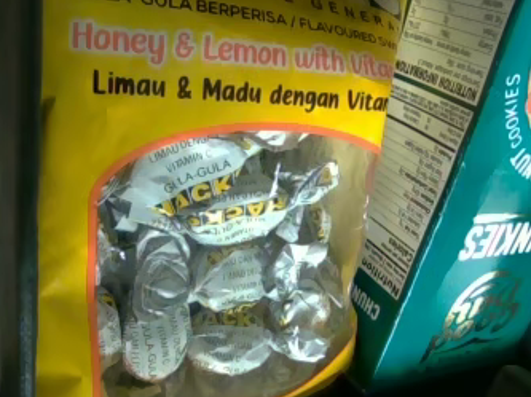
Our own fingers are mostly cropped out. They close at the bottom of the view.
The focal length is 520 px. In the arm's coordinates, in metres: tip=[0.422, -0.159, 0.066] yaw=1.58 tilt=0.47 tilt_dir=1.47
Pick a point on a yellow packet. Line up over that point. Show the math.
Yellow packet: at (222, 21)
Where the gripper would land: (173, 297)
Offset right in the picture ~ 0.016 m
Offset up in the picture ~ 0.059 m
Picture right, in the arm's axes = (cos(yaw), sin(yaw)) = (cos(1.58), sin(1.58)) = (-0.009, 1.000)
Picture up, in the arm's axes = (-sin(yaw), cos(yaw)) = (-1.000, -0.009)
Move = offset right * picture right + offset up * picture up = 0.016 * (-0.009, 1.000) + 0.059 * (-1.000, -0.009) = (-0.059, 0.015) m
New position = tip + move = (0.422, -0.159) + (-0.059, 0.015) = (0.363, -0.144) m
Length of the move = sqrt((-0.059)**2 + 0.015**2) = 0.061 m
Lined up before the move (within 0.02 m)? 0.061 >= 0.02, so no
